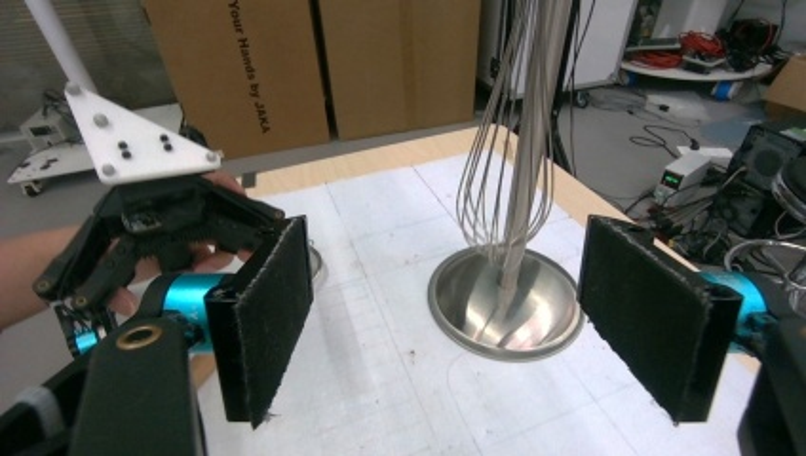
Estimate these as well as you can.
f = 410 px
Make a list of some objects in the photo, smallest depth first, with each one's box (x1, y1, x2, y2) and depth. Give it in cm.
- stainless steel bowl: [428, 249, 584, 361], 37.1 cm
- metal whisk: [430, 0, 582, 359], 38.9 cm
- stainless steel bowl: [308, 243, 325, 289], 44.4 cm
- black electronic device: [728, 118, 806, 190], 123.8 cm
- black electronic device: [711, 179, 796, 239], 133.1 cm
- white power adapter: [654, 152, 711, 207], 141.6 cm
- brown cardboard box: [144, 0, 329, 158], 173.8 cm
- brown cardboard box: [317, 0, 481, 139], 189.3 cm
- red cable coil: [679, 32, 724, 57], 222.1 cm
- red cable coil: [631, 51, 682, 68], 231.6 cm

